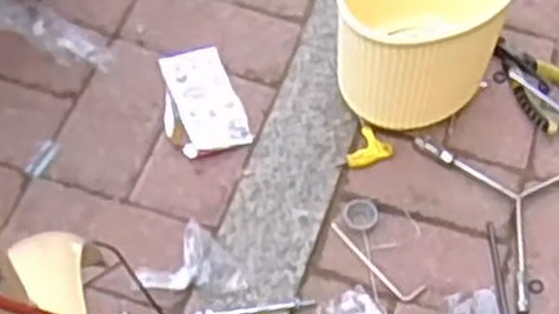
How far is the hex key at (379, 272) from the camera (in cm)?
94.4
